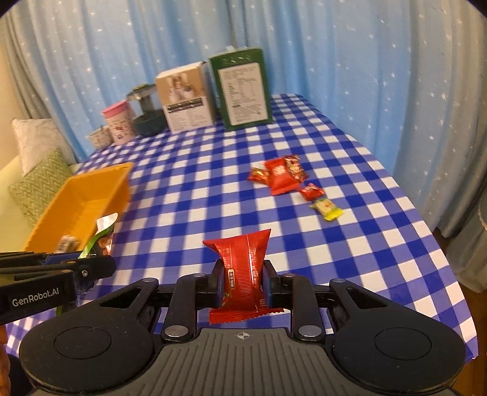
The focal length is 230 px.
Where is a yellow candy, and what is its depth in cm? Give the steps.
Position in the image: (326, 208)
Opposite edges: (315, 200), (338, 218)
Apparent size = sqrt((338 - 315)^2 + (218 - 200)^2) = 29 px
Actual size ≈ 4.2 cm
Depth = focal length * actual size / apparent size = 230 * 4.2 / 29 = 33.3 cm
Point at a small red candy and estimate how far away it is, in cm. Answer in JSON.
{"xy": [312, 192], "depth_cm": 33.7}
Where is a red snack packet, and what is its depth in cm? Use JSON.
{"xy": [243, 268], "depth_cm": 13.3}
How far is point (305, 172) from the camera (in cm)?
39.3
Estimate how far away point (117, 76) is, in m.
0.818
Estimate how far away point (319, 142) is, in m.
0.461
